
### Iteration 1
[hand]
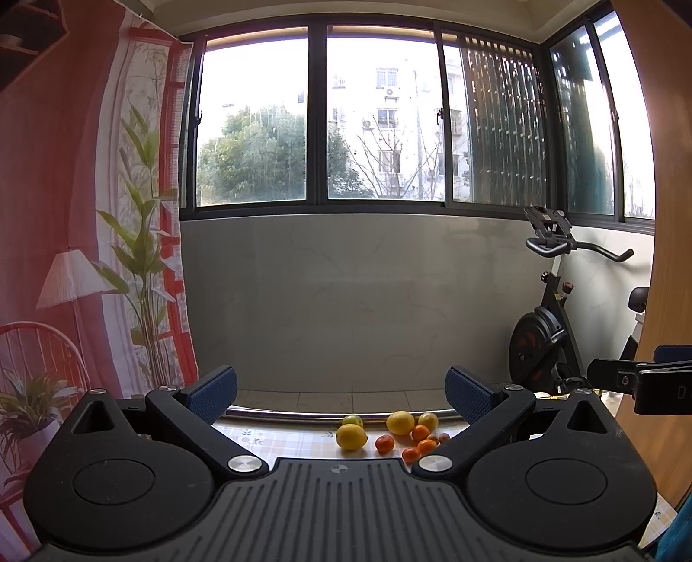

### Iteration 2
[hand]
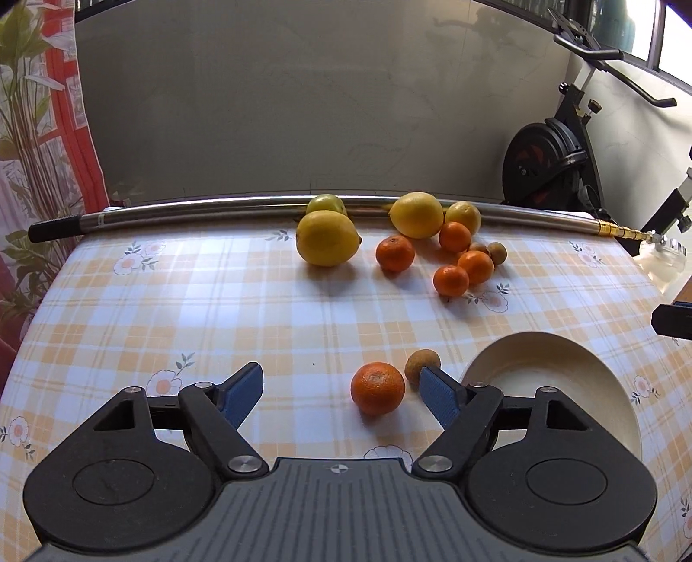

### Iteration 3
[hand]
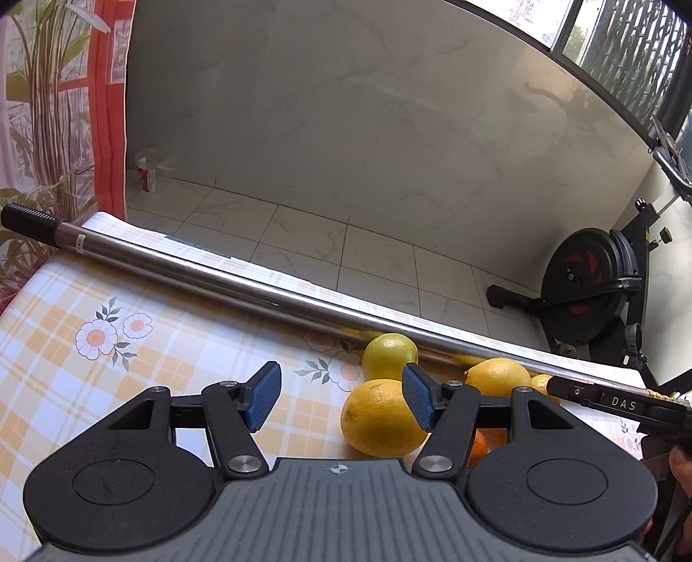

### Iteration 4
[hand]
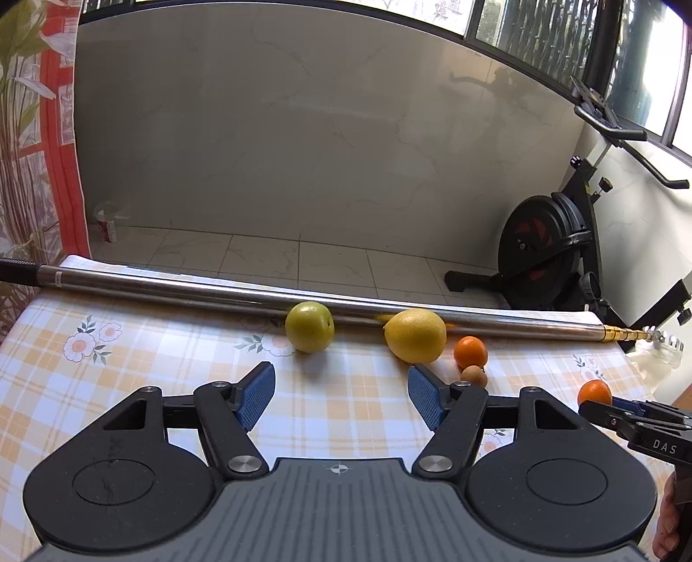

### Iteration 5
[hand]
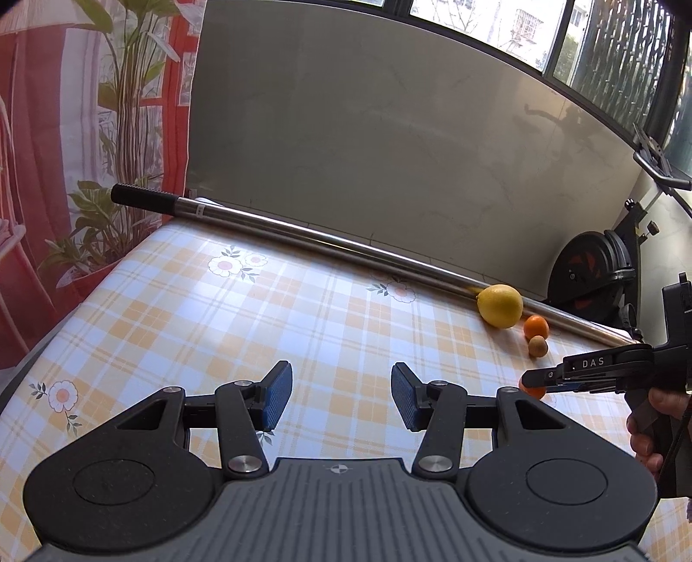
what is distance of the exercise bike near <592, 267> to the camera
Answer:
104 centimetres
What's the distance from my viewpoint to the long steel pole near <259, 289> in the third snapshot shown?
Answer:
26 centimetres
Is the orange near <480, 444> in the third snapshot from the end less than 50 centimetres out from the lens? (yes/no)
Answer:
yes
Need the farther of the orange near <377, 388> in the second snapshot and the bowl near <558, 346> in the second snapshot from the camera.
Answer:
the bowl
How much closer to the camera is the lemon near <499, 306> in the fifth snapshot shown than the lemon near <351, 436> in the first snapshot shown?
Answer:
24 centimetres
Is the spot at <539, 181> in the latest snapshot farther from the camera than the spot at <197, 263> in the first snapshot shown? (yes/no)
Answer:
no
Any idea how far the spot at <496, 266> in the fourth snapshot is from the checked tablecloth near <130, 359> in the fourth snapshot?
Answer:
167 centimetres
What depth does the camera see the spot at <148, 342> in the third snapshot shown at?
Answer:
22 centimetres
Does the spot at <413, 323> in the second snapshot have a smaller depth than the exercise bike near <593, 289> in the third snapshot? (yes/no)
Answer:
yes
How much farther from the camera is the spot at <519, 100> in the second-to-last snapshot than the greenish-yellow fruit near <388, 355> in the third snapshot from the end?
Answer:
79 centimetres
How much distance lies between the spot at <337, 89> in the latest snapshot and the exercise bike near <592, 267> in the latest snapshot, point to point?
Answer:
127 centimetres
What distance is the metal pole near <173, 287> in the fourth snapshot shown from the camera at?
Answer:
31 centimetres
